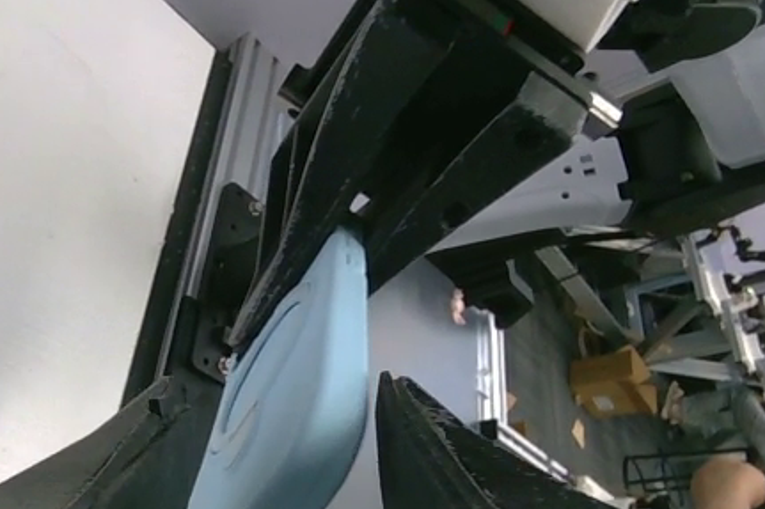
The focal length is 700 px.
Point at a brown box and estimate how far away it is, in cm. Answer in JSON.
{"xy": [613, 385], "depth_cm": 326.4}
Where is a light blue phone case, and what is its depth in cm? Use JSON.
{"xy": [284, 440], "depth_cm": 13.8}
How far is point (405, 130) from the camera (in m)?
0.22
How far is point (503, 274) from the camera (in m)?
0.92
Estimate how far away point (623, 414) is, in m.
3.49
